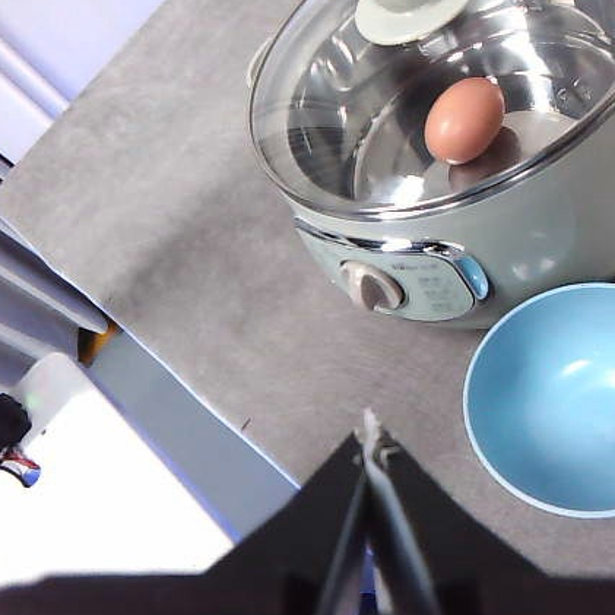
[request] Given the gripper's current pointing direction, how far ahead of the fingertips is the plate seen at (x=593, y=398)? Roughly is fine. Don't use digits.
[reply] Twenty-one centimetres.
[request] The plate seen at (x=593, y=398), left of the hand or right of it?
[reply] Right.
